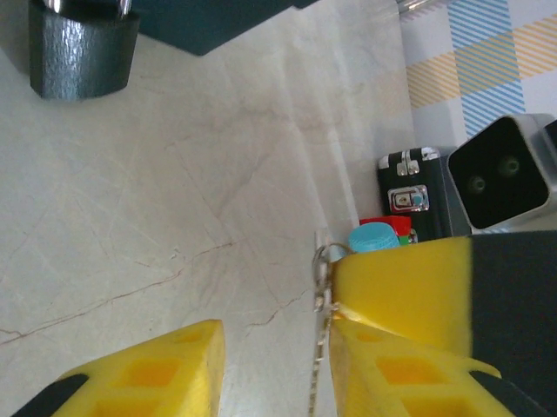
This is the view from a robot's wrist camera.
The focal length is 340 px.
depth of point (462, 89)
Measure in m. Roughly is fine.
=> 0.61 m
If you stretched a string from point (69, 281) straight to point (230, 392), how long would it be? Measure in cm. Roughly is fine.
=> 10 cm
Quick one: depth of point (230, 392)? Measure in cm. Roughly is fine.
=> 17 cm
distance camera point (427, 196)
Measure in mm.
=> 356 mm
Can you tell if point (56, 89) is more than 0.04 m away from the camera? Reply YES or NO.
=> YES
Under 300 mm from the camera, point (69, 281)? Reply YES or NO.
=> YES
